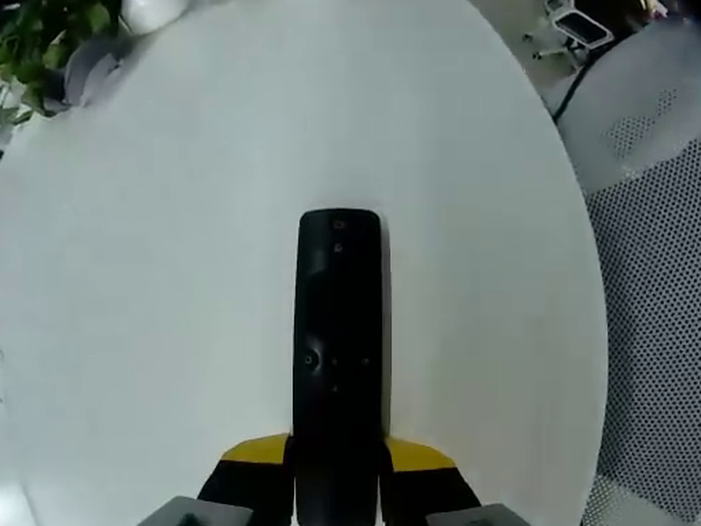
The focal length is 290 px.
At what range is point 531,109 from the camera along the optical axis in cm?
17.1

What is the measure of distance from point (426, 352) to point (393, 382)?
0.02 metres

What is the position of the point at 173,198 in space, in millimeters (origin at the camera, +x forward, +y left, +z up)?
(162, 114, 45)

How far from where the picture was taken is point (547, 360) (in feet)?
0.40

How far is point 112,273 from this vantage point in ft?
0.49

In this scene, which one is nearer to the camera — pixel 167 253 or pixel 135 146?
pixel 167 253

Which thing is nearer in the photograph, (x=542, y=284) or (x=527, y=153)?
(x=542, y=284)

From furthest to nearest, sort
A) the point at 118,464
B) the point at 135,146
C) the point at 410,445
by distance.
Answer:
the point at 135,146 > the point at 118,464 > the point at 410,445

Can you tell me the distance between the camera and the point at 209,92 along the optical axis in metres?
0.19

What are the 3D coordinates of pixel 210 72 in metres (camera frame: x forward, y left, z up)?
(0.201, 0.124, 0.180)

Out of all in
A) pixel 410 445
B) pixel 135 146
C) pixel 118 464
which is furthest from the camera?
pixel 135 146

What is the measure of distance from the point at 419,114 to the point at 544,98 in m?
0.12

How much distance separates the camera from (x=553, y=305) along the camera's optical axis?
0.428ft

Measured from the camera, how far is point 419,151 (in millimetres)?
160

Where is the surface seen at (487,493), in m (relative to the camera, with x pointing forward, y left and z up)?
(0.104, -0.075, -0.119)

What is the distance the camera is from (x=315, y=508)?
89 millimetres

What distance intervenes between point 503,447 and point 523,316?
0.07 m

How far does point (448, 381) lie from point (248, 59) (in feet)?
0.94

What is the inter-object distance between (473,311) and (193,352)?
147mm

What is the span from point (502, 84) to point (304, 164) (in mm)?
175

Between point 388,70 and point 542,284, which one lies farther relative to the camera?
point 388,70

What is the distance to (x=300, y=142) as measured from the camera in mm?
166

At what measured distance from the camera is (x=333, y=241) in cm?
11.8
